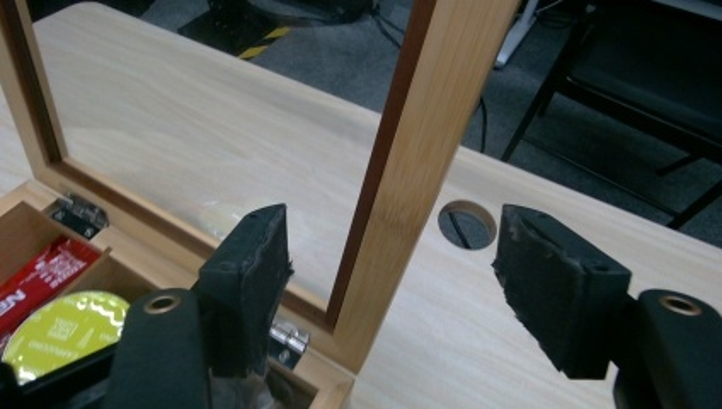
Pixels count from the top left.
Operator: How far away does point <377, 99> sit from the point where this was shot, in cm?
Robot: Looks like 135.8 centimeters.
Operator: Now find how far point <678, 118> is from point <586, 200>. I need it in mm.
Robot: roughly 633 millimeters
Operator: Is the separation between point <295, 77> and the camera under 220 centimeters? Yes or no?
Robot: Yes.
